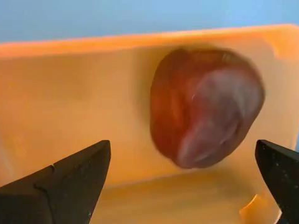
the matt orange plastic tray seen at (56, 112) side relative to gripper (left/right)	left
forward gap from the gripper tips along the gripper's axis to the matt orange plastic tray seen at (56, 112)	0.03 m
